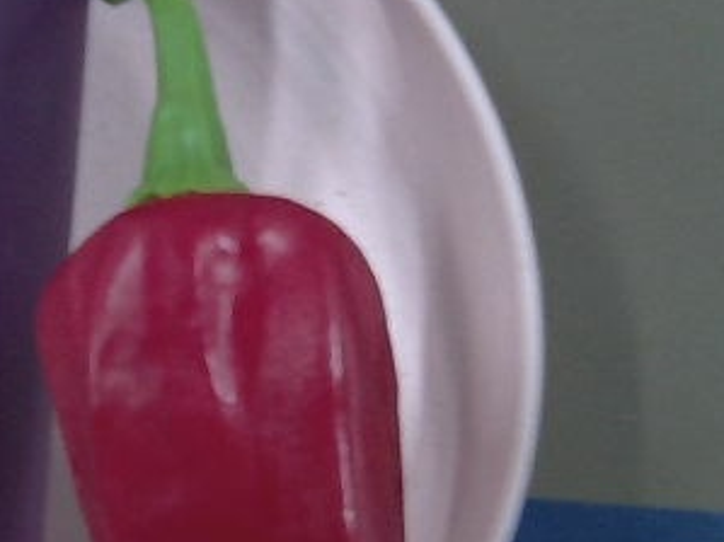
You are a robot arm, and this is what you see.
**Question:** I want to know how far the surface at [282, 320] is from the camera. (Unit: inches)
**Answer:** About 4.5 inches

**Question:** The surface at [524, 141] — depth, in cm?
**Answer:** About 21.6 centimetres

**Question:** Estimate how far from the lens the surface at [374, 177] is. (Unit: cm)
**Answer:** About 20.6 centimetres

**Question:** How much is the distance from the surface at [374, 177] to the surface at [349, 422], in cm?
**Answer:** About 9.7 centimetres

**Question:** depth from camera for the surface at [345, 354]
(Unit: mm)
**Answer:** About 115 millimetres

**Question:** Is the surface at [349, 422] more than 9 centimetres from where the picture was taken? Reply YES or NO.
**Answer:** YES

